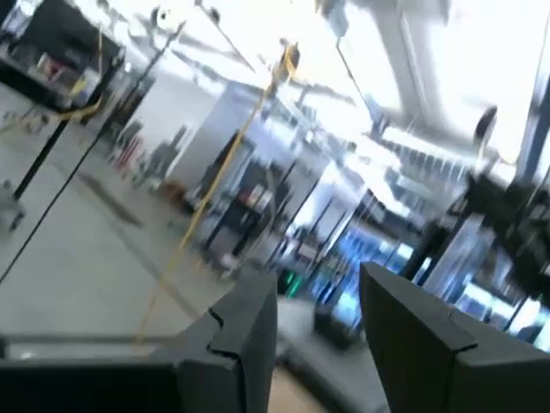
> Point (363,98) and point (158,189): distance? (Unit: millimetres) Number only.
2833
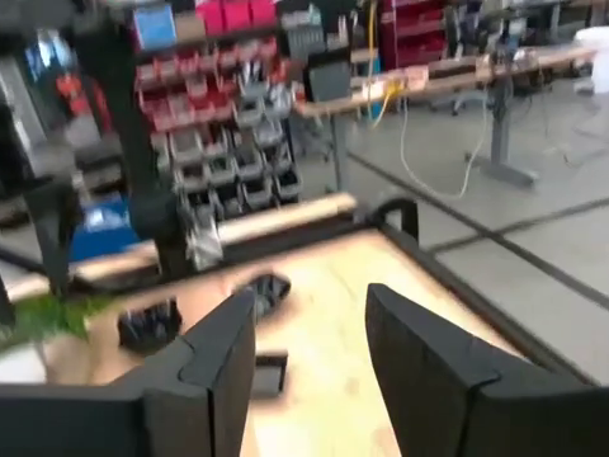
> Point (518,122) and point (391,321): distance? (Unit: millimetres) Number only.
4588
